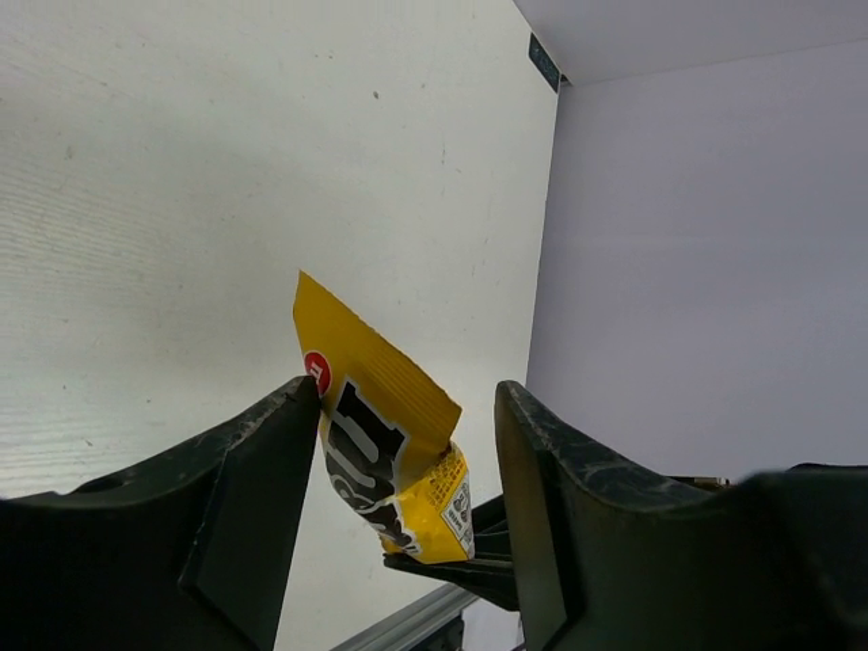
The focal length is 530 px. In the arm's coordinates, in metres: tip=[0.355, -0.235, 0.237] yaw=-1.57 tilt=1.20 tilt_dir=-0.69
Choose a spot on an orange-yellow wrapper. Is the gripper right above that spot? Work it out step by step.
Orange-yellow wrapper: pixel (396, 467)
Going straight down, the gripper lands at: (404, 390)
Offset right in the picture ≈ -0.001 m
Offset up in the picture ≈ -0.022 m
Picture right, in the arm's axes = (cos(yaw), sin(yaw)) = (cos(-1.57), sin(-1.57)) = (0.001, -1.000)
Picture up, in the arm's axes = (-sin(yaw), cos(yaw)) = (1.000, 0.001)
Move = offset right × picture right + offset up × picture up = -0.001 × (0.001, -1.000) + (-0.022) × (1.000, 0.001) = (-0.022, 0.001) m
New position = tip + move = (0.355, -0.235) + (-0.022, 0.001) = (0.333, -0.234) m
Distance to move = √((-0.022)² + 0.001²) = 0.022 m
Lined up (within 0.02 m)? 0.022 ≥ 0.02, so no
